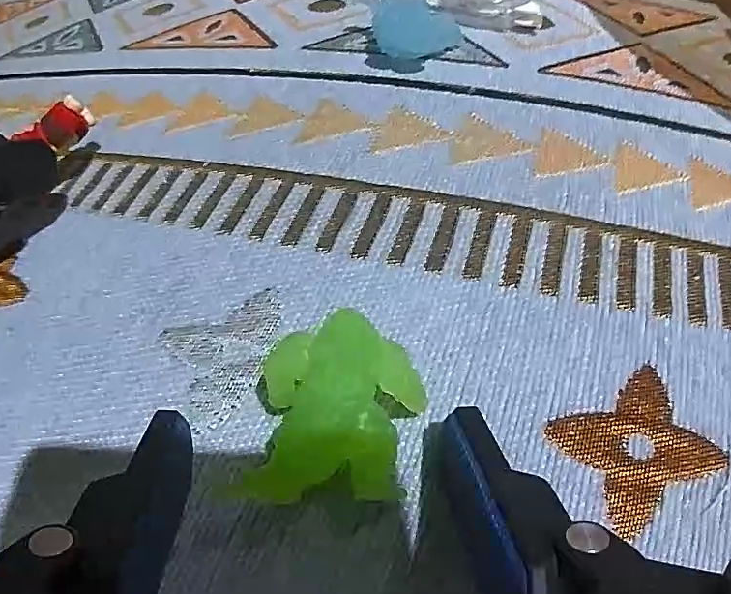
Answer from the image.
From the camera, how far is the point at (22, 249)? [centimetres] That's 17.9 centimetres.
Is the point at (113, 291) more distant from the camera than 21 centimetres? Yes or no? No
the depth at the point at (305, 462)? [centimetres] 11.2 centimetres, roughly.
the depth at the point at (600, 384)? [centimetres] 13.3 centimetres, roughly.
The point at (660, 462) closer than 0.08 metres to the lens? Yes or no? No
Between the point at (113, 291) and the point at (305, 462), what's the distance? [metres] Close to 0.087 metres.
